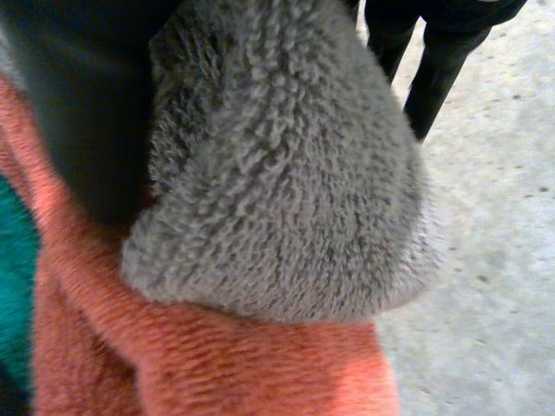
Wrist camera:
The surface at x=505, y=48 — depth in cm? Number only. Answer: 48.4
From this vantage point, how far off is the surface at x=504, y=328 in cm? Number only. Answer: 43.9
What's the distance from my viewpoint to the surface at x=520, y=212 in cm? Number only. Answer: 45.2
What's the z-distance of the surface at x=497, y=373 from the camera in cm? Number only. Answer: 43.4
